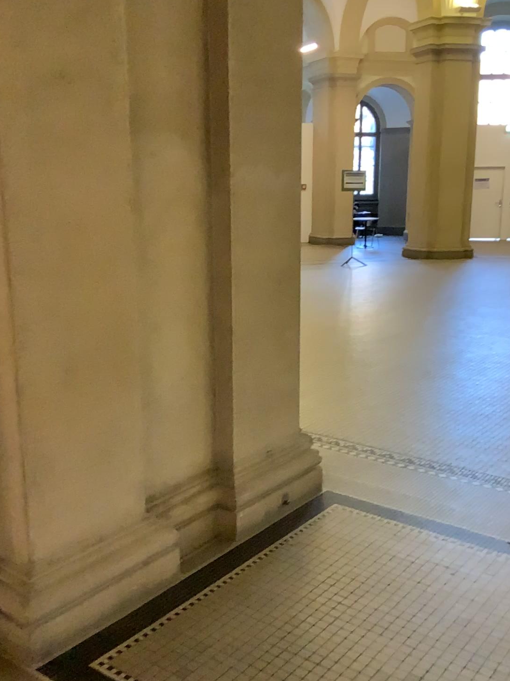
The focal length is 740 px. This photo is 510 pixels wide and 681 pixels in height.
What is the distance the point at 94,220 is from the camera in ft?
8.53

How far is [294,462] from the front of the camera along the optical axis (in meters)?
3.71

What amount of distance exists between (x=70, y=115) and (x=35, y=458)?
3.74 feet

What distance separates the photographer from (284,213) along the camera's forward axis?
3.46 meters

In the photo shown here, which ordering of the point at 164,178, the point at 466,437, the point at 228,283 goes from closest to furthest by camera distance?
the point at 164,178
the point at 228,283
the point at 466,437

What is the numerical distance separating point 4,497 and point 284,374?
5.09 feet

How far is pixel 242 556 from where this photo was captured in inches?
125

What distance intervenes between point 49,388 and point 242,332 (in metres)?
1.04

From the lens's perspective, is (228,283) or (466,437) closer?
(228,283)

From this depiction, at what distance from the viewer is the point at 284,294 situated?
357 cm

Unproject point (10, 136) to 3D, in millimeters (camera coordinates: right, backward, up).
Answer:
(-736, -2276, 615)

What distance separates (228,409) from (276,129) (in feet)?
4.20

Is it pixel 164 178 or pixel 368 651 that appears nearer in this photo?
pixel 368 651

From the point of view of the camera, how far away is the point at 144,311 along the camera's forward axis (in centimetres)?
287

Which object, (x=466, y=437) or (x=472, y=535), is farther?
(x=466, y=437)

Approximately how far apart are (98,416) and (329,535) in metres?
1.26

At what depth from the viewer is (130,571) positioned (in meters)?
2.83

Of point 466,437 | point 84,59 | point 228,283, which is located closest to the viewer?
point 84,59

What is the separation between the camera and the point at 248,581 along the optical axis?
2.98 meters

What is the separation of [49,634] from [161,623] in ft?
1.29

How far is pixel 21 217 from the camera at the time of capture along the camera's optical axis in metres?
2.34

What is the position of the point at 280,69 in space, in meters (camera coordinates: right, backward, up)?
(0.11, -3.32, 1.20)

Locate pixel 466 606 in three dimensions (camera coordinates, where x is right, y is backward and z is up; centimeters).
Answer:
(79, -277, -100)
